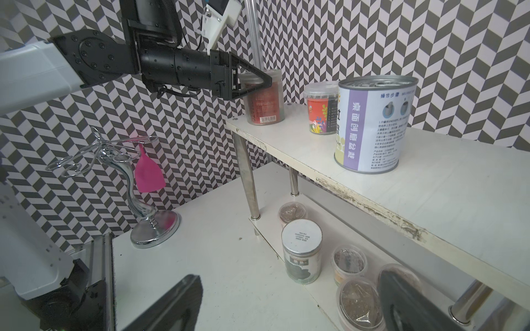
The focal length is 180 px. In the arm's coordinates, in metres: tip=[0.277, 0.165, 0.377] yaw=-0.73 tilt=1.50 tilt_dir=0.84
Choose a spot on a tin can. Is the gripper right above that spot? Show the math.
Tin can: pixel (374, 98)
Where the gripper would land: (283, 302)
Offset right in the image ≈ 0.088 m
Offset up in the image ≈ 0.123 m
Image right, in the arm's axes = (cos(yaw), sin(yaw)) = (cos(-0.73), sin(-0.73)) = (0.745, -0.667)
Image up, in the arm's axes = (-sin(yaw), cos(yaw)) = (0.667, 0.745)
Move = offset right × image right + offset up × image up = 0.088 × (0.745, -0.667) + 0.123 × (0.667, 0.745) = (0.148, 0.033) m
Target = tip + move = (0.277, 0.165) + (0.148, 0.033) = (0.425, 0.198) m
Length of the move = √(0.148² + 0.033²) = 0.152 m
Lined up (within 0.02 m)? 0.152 ≥ 0.02, so no
